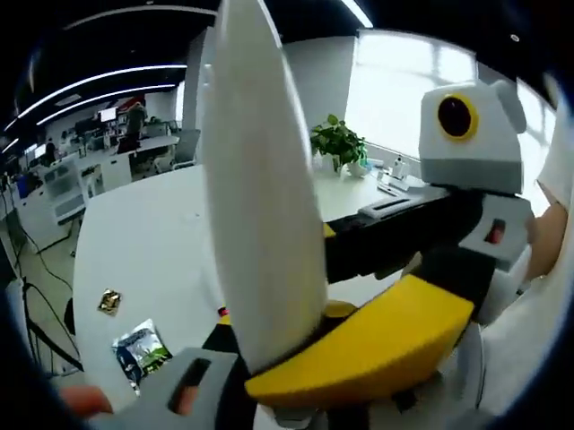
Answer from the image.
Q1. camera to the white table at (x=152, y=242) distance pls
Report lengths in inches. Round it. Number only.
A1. 17

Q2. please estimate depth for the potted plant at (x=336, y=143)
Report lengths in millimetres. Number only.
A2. 1022

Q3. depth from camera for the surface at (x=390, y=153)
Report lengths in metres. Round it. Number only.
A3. 2.05

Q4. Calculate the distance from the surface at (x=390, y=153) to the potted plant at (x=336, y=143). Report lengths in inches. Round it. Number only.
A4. 58

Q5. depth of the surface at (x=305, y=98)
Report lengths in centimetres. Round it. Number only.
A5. 255

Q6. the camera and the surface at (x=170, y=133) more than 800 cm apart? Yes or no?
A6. no

